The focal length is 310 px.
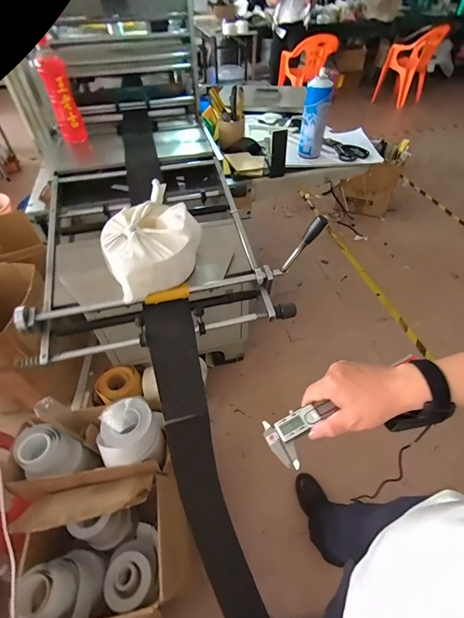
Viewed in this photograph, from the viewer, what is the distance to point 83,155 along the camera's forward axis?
0.918 meters

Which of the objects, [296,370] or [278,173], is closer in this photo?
[278,173]

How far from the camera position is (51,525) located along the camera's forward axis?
2.622ft

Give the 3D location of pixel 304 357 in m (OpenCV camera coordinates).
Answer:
(0.369, 0.248, 1.587)

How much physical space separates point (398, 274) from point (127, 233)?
1.981 meters

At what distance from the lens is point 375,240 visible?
216.6 cm

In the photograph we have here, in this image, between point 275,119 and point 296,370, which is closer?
point 275,119

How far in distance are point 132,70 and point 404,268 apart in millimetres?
1850

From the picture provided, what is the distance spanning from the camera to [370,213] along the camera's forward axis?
2.306 meters

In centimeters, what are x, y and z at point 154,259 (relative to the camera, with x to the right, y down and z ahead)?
(-12.3, -7.9, 49.4)

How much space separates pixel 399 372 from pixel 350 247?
6.371ft

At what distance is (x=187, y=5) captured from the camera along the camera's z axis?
0.806 meters

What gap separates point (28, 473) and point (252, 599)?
0.712 meters

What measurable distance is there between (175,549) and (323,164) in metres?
1.152

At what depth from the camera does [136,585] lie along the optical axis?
86.6cm

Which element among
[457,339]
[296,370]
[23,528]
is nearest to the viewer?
[23,528]

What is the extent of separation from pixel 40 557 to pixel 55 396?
2.302 feet

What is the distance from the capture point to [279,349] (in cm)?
159.8

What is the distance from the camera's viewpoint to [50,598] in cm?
77.0

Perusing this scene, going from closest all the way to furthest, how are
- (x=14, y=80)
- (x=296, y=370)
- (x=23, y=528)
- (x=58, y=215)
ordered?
(x=58, y=215) < (x=23, y=528) < (x=14, y=80) < (x=296, y=370)

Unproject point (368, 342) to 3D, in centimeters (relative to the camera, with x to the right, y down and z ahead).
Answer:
(69.6, 17.0, 158.8)

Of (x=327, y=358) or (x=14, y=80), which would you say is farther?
(x=327, y=358)

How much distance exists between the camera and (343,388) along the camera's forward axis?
378 mm
